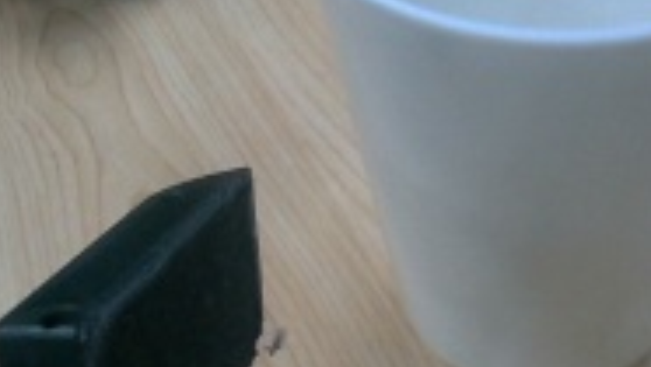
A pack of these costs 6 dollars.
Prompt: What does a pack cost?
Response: A pack costs 6 dollars.

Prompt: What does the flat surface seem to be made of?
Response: It seems to be made of light wood, or something with a wood-grain finish.

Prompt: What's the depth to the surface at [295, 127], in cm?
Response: 22.3

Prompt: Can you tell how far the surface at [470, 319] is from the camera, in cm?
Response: 14.0

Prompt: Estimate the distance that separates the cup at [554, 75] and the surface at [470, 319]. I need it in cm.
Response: 6.7

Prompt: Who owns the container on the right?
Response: I can't tell who owns it from the photo.

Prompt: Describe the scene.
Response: A white cup stands on the right, on a light surface with a wood-grain pattern. A black, angular piece, probably part of the gripper, reaches in from the lower left. The picture is somewhat blurry.

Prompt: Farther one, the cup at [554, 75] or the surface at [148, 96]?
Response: surface at [148, 96]

